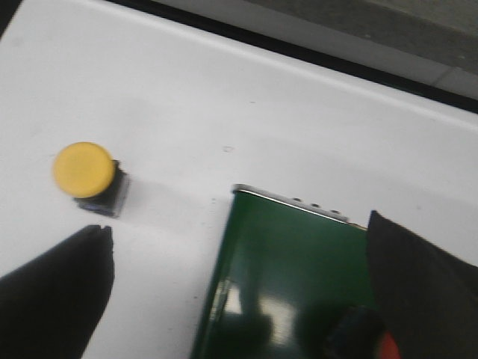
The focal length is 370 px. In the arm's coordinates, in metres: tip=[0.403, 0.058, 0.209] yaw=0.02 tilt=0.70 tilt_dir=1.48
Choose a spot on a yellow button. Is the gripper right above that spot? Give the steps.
Yellow button: pixel (84, 167)
Where the gripper would land: (213, 282)
Offset right in the picture: about -0.089 m
Offset up in the picture: about 0.069 m
Picture right, in the arm's axes = (cos(yaw), sin(yaw)) = (cos(0.02), sin(0.02)) = (1.000, 0.020)
Picture up, in the arm's axes = (-sin(yaw), cos(yaw)) = (-0.020, 1.000)
Move = offset right * picture right + offset up * picture up = -0.089 * (1.000, 0.020) + 0.069 * (-0.020, 1.000) = (-0.090, 0.067) m
Target = tip + move = (0.403, 0.058) + (-0.090, 0.067) = (0.313, 0.125) m
Distance to move = sqrt((-0.090)^2 + 0.067^2) = 0.112 m
Lined up (within 0.02 m)? 0.112 >= 0.02, so no
